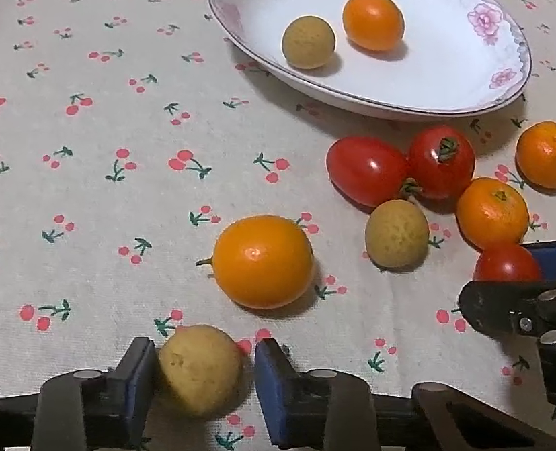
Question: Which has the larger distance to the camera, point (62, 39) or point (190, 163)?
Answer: point (62, 39)

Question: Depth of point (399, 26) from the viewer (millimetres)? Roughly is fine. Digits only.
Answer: 257

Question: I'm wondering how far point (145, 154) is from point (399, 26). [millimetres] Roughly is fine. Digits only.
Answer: 154

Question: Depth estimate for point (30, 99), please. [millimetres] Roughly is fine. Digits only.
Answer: 228

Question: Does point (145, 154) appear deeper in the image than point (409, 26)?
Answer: No

